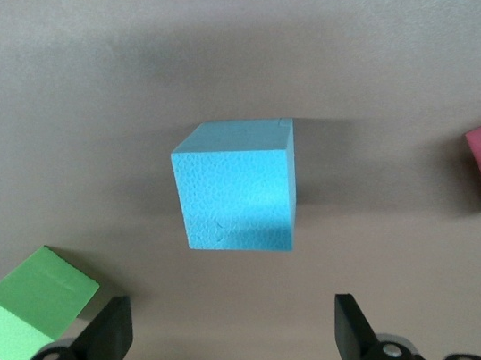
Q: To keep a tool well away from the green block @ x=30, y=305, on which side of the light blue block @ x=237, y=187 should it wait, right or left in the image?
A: Right.
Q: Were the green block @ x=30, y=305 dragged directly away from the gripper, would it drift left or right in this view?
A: Left.
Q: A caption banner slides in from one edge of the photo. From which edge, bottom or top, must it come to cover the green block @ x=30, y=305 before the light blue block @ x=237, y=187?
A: Bottom.
